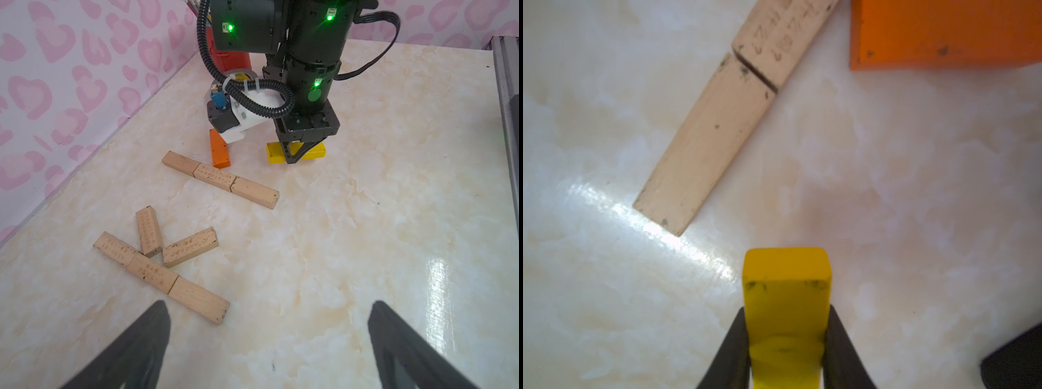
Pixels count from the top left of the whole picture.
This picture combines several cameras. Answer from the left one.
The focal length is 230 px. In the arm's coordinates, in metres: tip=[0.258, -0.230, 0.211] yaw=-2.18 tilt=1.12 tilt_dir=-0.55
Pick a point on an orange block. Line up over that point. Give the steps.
Orange block: pixel (219, 149)
Spot straight below the gripper: (292, 347)
Gap right in the picture ≈ -0.113 m
Gap up in the picture ≈ 0.277 m
Picture right, in the arm's axes = (cos(yaw), sin(yaw)) = (cos(-2.18), sin(-2.18)) = (-0.572, -0.820)
Picture up, in the arm's axes = (-sin(yaw), cos(yaw)) = (0.820, -0.572)
Move = gap right × picture right + gap up × picture up = -0.113 × (-0.572, -0.820) + 0.277 × (0.820, -0.572) = (0.292, -0.066) m
Goal = tip + move = (0.258, -0.230) + (0.292, -0.066) = (0.550, -0.296) m
Length of the move = √(0.292² + (-0.066)²) = 0.299 m
Already lined up (within 0.02 m)? 0.299 ≥ 0.02, so no
